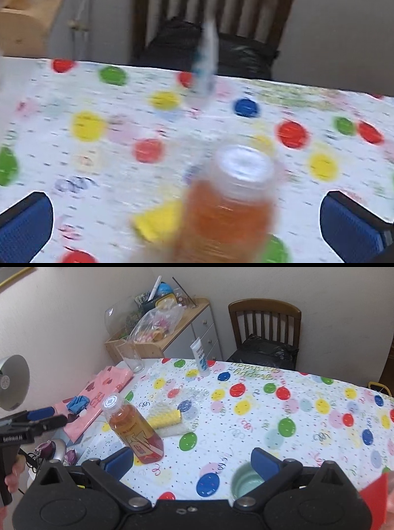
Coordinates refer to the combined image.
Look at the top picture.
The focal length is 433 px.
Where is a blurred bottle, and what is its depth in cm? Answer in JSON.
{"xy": [226, 229], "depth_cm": 24.5}
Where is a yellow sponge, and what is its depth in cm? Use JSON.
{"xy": [157, 220], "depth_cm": 40.2}
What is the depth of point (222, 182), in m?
0.24
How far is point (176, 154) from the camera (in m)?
0.50
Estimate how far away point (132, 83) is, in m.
0.60
